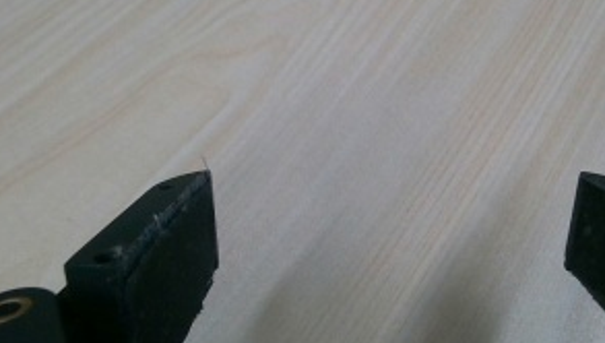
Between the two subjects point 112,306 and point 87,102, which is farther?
point 87,102

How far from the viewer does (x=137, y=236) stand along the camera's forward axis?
0.073 m

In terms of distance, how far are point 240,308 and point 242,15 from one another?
0.111 metres

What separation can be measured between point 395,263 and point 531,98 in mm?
76

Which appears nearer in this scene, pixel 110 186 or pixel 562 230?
pixel 562 230

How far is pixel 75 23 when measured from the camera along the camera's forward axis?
183mm

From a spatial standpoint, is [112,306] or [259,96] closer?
[112,306]

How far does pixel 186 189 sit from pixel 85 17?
13.0cm

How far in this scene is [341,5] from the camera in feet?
0.572

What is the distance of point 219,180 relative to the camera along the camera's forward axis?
0.477 feet

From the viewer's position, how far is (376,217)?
13.4cm

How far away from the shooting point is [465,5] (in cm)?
16.8

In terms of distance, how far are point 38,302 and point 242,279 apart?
6.8cm

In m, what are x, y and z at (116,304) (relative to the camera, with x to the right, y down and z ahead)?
(-0.026, 0.019, 0.067)

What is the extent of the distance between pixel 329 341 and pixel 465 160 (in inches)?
2.73

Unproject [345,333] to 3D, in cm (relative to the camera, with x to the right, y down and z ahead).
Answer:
(1.2, 4.4, 12.1)

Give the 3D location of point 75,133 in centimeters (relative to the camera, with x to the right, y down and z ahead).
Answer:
(-7.5, -1.3, 15.9)

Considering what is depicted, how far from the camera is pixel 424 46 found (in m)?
0.161

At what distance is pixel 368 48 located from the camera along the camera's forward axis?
16.3 cm

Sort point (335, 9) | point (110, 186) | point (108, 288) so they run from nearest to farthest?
1. point (108, 288)
2. point (110, 186)
3. point (335, 9)

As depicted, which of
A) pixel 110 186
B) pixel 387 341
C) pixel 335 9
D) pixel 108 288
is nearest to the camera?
pixel 108 288

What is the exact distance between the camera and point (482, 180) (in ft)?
0.445
